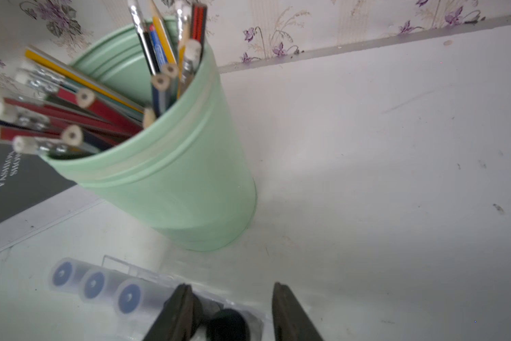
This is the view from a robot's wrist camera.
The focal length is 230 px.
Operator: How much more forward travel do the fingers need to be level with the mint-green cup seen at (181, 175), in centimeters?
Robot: approximately 4.6 centimetres
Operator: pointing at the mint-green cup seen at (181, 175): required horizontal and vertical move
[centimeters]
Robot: left 2.6 centimetres, up 2.8 centimetres
